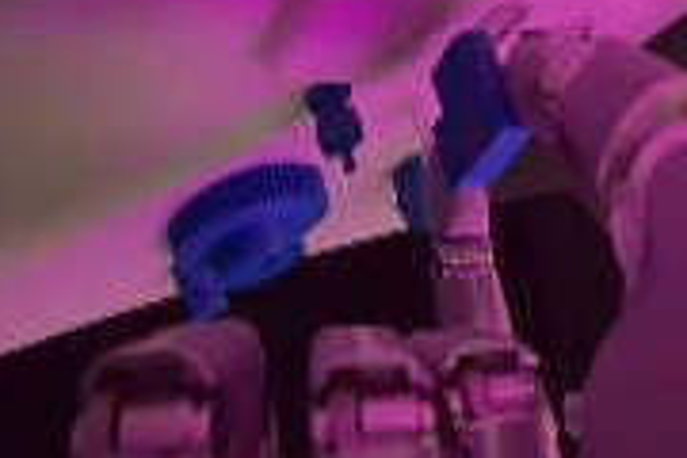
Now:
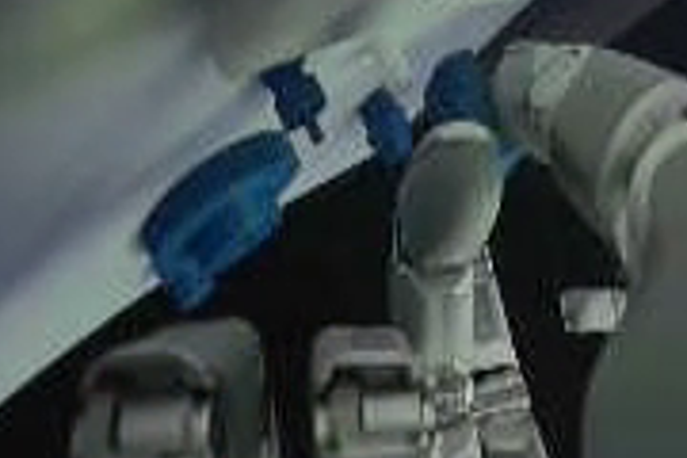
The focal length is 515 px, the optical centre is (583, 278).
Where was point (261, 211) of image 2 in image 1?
[286, 238]
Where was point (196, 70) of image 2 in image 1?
[248, 68]
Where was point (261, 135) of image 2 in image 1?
[297, 165]
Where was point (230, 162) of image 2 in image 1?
[264, 179]
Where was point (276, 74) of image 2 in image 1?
[322, 92]
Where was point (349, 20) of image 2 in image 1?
[396, 57]
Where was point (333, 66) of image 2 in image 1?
[376, 112]
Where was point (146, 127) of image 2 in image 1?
[194, 112]
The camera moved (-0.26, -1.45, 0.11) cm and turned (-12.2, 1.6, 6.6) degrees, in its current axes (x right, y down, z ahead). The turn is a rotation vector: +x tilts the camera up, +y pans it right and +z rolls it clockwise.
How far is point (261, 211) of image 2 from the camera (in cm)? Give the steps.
Match in image 1: (286, 238)
Lens distortion: too large to triangulate
Depth by eye ≈ 15.6 cm
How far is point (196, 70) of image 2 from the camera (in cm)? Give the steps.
Match in image 1: (248, 68)
Lens distortion: too large to triangulate
Depth by eye ≈ 9.1 cm
